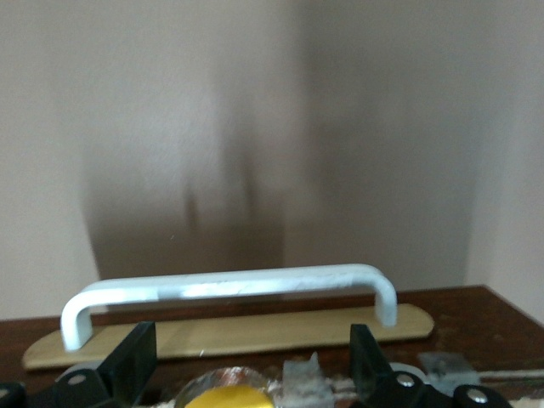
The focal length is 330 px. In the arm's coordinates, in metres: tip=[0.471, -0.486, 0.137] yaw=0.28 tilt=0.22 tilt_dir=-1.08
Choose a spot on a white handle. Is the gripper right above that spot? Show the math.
White handle: pixel (337, 276)
Spot straight below the gripper: (254, 291)
Offset right in the picture ≈ 0.043 m
Offset up in the picture ≈ 0.025 m
Picture right, in the arm's axes = (cos(yaw), sin(yaw)) = (cos(0.28), sin(0.28)) = (0.961, 0.276)
Picture up, in the arm's axes = (-sin(yaw), cos(yaw)) = (-0.276, 0.961)
Move = offset right × picture right + offset up × picture up = 0.043 × (0.961, 0.276) + 0.025 × (-0.276, 0.961) = (0.034, 0.036) m
Goal = tip + move = (0.471, -0.486) + (0.034, 0.036) = (0.505, -0.450) m
Distance to move = √(0.034² + 0.036²) = 0.050 m
Lined up (within 0.02 m)? 0.050 ≥ 0.02, so no
